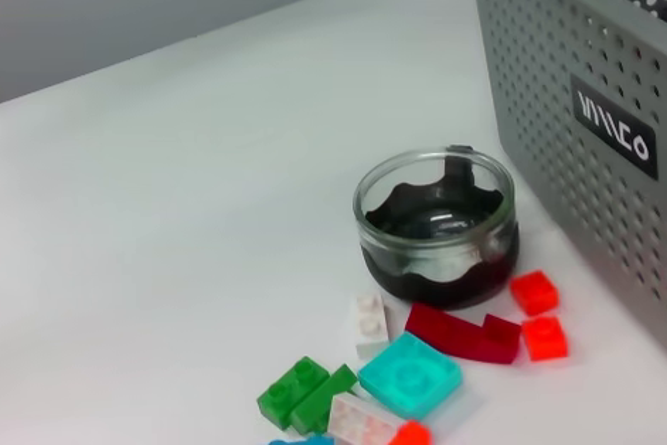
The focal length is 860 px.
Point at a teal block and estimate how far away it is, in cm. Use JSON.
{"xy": [411, 379], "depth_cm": 36.7}
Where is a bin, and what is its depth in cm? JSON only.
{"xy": [596, 6], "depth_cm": 29.0}
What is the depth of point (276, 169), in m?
0.54
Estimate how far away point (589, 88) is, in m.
0.33
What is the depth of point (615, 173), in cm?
33.3
